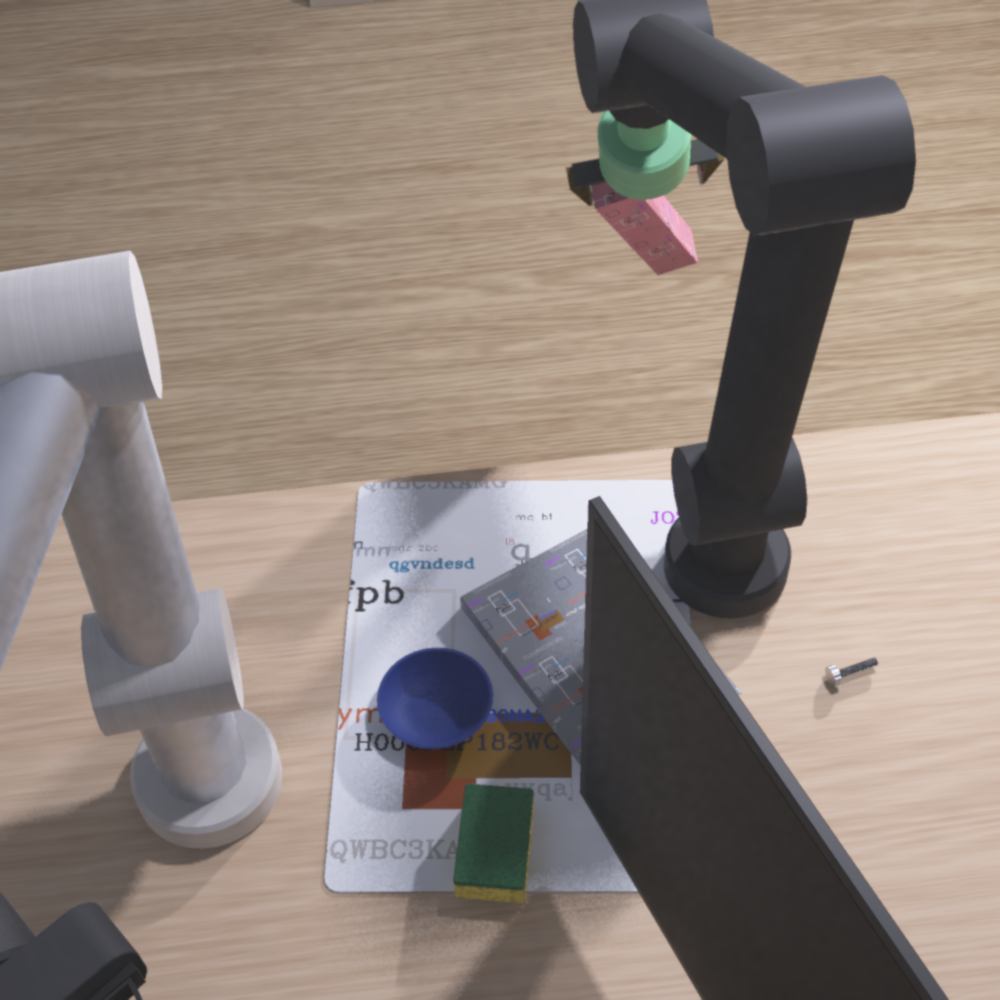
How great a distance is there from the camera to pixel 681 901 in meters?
1.027

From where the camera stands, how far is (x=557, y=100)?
309.7 cm

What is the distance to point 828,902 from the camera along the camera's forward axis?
2.542 ft

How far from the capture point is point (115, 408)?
95.9 cm

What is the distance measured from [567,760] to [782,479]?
299mm

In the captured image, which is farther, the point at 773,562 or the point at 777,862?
the point at 773,562

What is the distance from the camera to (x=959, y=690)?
1332 mm

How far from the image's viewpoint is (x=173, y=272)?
2817mm

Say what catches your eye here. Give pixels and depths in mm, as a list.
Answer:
- box (648, 228): 1504 mm
- bowl (434, 698): 1334 mm

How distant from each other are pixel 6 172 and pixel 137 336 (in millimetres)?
2292

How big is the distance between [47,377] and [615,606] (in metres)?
0.367

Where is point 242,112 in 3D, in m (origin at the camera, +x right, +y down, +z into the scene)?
(-0.524, -0.788, 3.102)

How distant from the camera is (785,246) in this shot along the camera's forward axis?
3.305ft

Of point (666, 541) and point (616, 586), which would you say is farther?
point (666, 541)

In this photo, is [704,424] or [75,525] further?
[704,424]

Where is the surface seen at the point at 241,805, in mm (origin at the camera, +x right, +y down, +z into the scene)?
(-211, 249, 1244)

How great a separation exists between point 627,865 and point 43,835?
0.497 metres

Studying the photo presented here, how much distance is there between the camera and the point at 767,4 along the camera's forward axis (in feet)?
10.759
